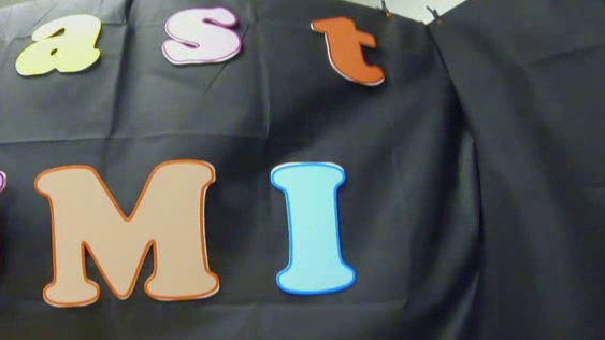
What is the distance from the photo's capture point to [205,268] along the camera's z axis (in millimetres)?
577

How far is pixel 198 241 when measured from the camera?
0.585 meters

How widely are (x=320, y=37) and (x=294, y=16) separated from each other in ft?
0.268

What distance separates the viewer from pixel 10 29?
1.952 feet

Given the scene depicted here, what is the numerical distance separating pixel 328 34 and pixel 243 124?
0.353 m

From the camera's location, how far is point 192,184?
60.3 centimetres

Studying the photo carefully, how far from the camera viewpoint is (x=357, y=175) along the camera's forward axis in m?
0.705

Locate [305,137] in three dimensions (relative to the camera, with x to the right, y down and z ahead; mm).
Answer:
(9, -75, 693)

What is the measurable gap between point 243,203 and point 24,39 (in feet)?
2.392

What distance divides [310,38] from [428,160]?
398 mm

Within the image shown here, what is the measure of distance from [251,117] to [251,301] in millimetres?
400

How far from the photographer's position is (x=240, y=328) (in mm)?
571

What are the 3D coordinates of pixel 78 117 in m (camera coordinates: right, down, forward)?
(-0.430, -0.147, 0.587)

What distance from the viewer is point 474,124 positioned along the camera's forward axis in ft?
2.143

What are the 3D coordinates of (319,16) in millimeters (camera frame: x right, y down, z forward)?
(71, -438, 788)

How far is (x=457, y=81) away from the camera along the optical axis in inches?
26.60

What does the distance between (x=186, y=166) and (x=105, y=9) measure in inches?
20.31

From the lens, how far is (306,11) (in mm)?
780

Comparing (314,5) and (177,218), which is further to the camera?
(314,5)
